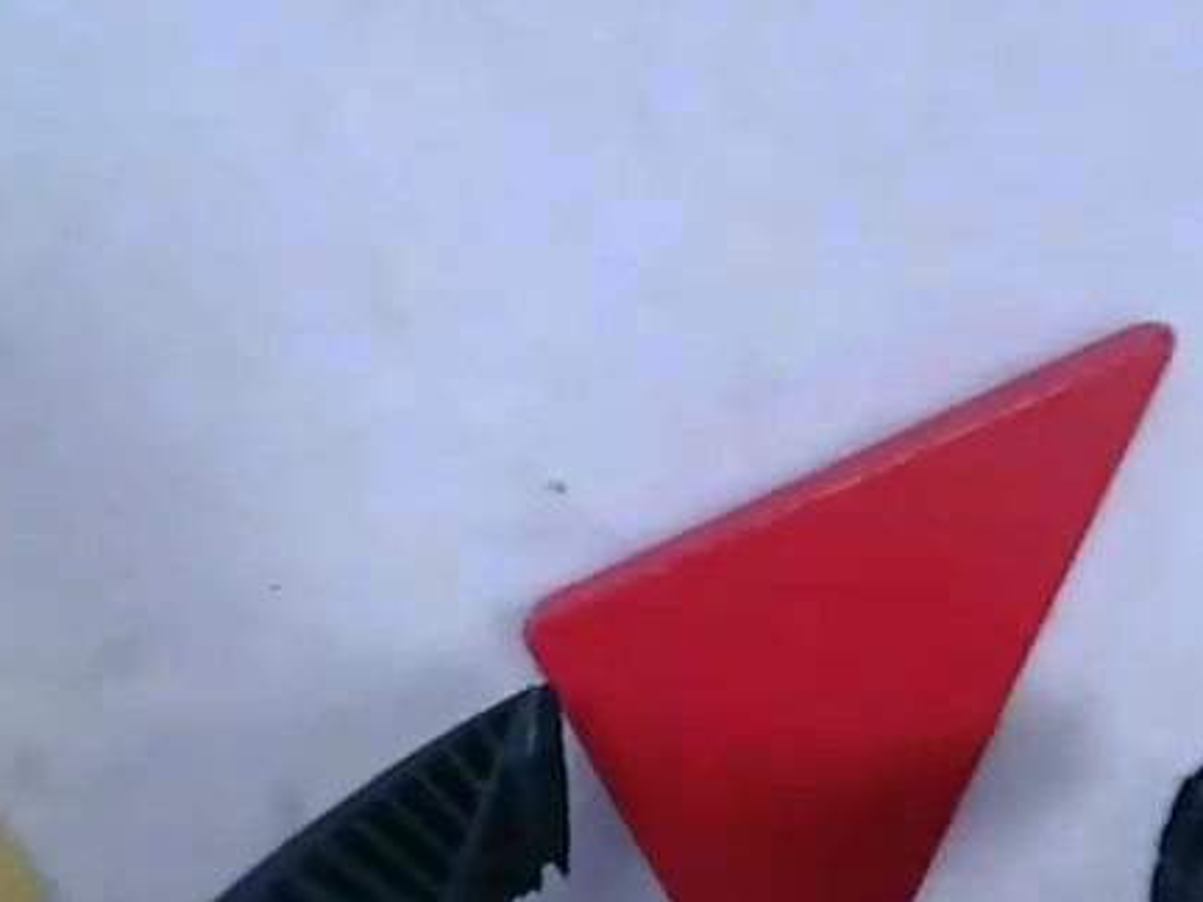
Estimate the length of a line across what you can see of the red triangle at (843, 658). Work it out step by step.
Physical size ≈ 4.1 cm
Edges: (629, 557), (994, 729)
Size in the image = √((994 − 629)² + (729 − 557)²) = 403 px
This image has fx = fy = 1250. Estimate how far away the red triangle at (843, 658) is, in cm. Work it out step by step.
Depth = focal length × physical size ÷ size in the image = 1250 × 4.1 ÷ 403 = 12.7 cm
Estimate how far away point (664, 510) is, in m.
0.131
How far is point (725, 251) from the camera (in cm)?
12.2
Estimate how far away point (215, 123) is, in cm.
12.3
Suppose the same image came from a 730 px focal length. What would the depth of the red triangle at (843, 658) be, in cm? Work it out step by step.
Depth = focal length × physical size ÷ size in the image = 730 × 4.1 ÷ 403 = 7.4 cm
